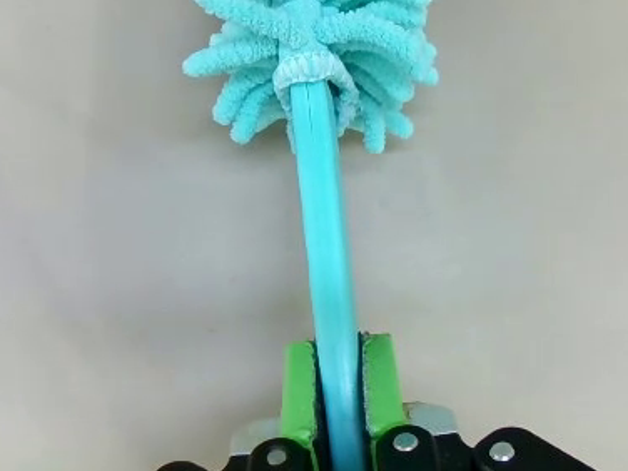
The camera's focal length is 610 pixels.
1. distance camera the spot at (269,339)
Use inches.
approx. 8.3 inches
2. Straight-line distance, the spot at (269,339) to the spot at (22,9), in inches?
approx. 6.6 inches
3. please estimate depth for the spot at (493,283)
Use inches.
approx. 8.4 inches
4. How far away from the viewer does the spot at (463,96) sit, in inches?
approx. 8.7 inches
